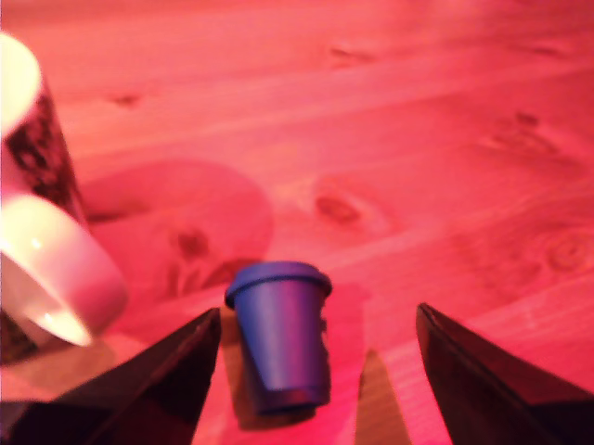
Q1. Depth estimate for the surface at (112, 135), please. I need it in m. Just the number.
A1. 0.216

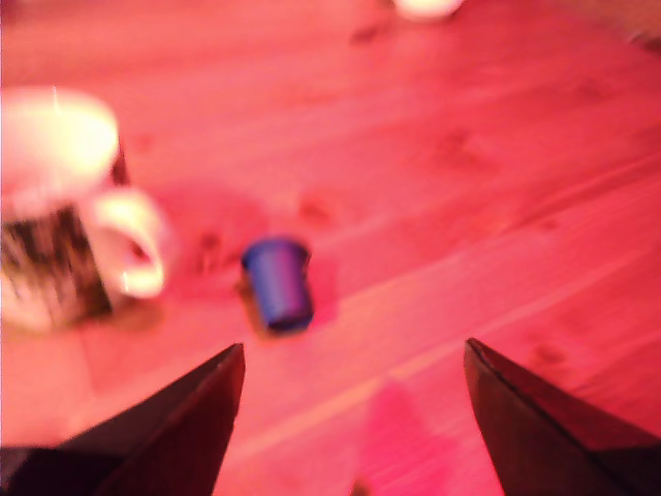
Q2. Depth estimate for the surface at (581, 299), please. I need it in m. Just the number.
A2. 0.257

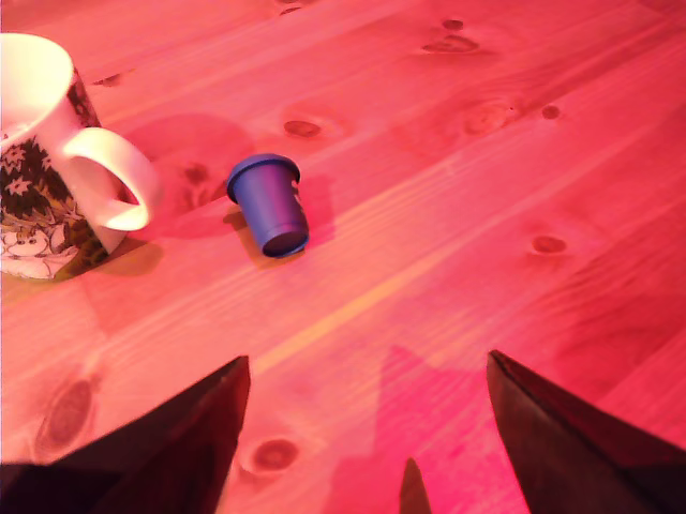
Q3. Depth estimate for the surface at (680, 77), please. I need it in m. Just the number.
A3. 0.313

